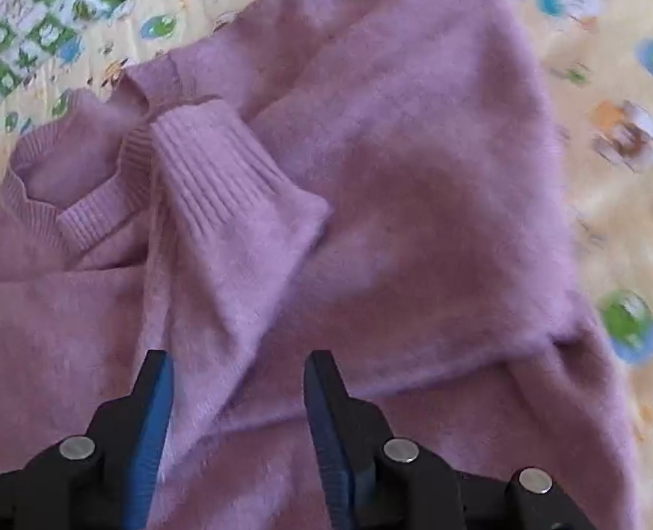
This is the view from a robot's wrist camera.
point column 179, row 303 depth from viewpoint (centimetres)	20.8
point column 577, row 74 depth (centimetres)	16.8
dist point column 179, row 303 to point column 430, row 281 (centimetres)	11.5
point column 283, row 226 distance from lens (centimetres)	19.8
direct distance point column 312, row 75–point column 283, row 226 (centimetres)	7.2
